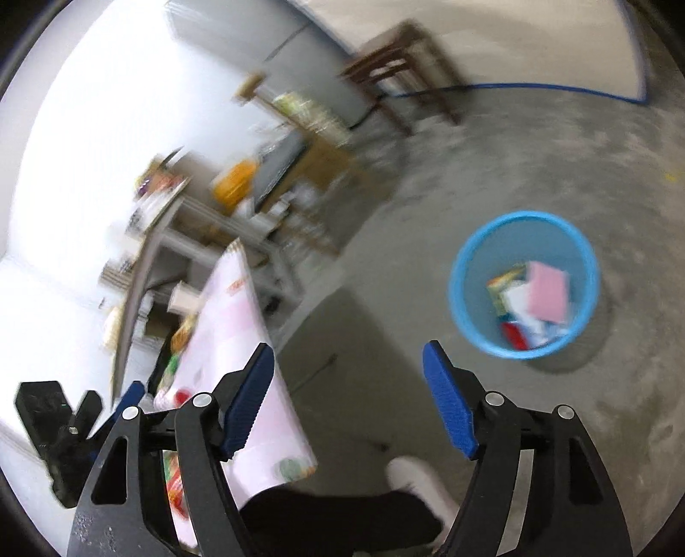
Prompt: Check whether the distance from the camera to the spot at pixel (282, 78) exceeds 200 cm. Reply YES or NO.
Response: NO

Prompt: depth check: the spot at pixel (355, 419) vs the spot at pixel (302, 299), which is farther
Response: the spot at pixel (302, 299)

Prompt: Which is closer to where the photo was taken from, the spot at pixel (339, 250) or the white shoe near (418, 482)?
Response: the white shoe near (418, 482)

